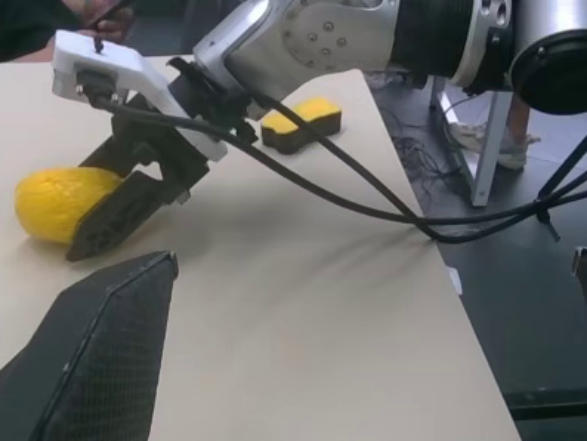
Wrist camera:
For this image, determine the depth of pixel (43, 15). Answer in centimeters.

96.7

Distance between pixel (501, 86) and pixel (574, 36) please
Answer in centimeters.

5.8

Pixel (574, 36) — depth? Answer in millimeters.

301

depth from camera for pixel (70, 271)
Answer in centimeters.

38.1

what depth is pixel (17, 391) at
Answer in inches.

2.4

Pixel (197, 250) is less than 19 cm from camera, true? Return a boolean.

False

